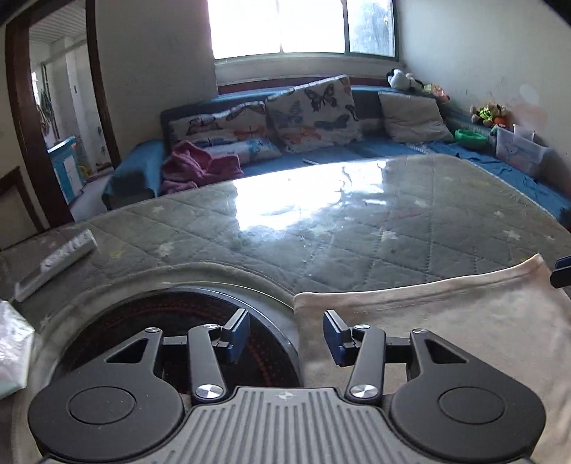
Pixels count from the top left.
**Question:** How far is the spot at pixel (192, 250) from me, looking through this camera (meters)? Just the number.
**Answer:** 0.27

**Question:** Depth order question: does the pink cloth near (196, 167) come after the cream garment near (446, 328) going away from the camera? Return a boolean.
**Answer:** true

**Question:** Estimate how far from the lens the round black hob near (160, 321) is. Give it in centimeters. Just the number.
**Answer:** 20

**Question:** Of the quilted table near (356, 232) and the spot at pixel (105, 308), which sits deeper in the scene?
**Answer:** quilted table near (356, 232)

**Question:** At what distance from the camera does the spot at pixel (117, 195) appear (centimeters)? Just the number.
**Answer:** 89

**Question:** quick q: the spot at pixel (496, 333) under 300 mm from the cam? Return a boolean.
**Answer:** true

